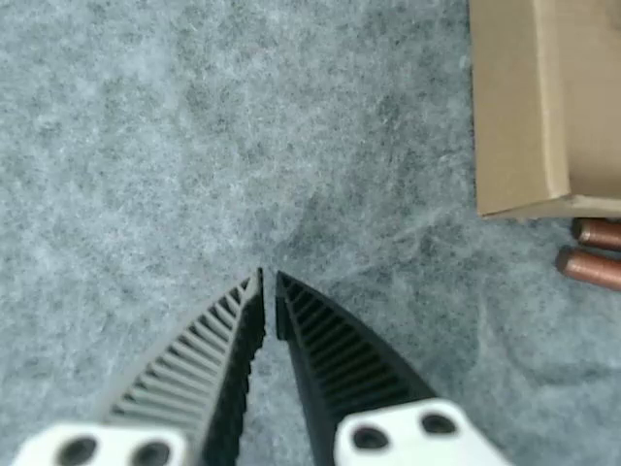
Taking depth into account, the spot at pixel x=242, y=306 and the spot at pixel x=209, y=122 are 70 millimeters apart.
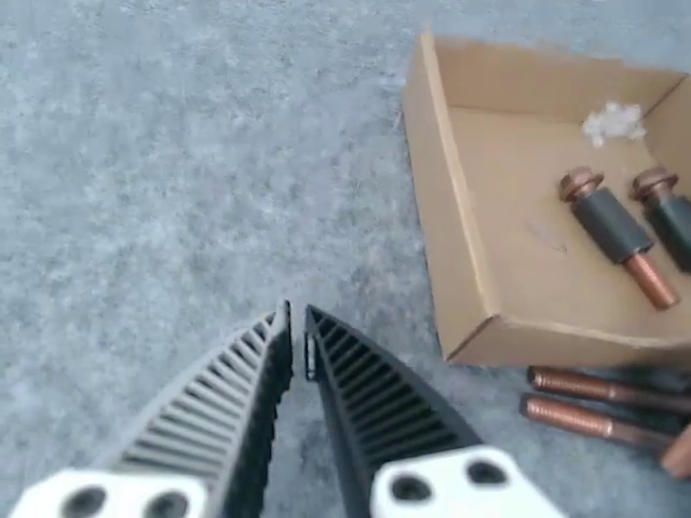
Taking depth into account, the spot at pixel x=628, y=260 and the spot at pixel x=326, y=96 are 169 millimeters apart.
